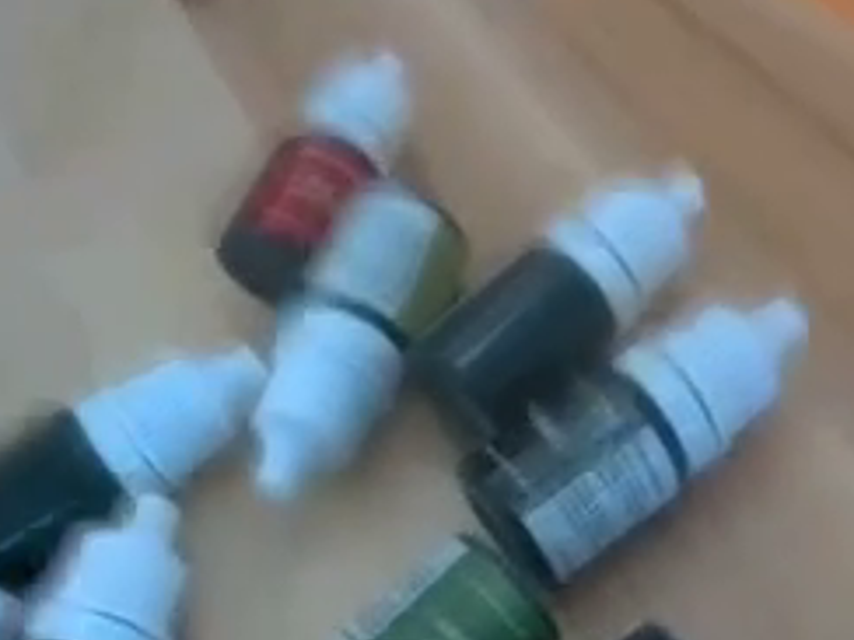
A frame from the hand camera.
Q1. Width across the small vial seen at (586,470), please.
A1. Close to 1.7cm.

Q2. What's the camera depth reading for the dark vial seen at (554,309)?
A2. About 15.0cm from the camera.

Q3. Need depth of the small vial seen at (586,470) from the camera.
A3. Looks like 13.3cm.

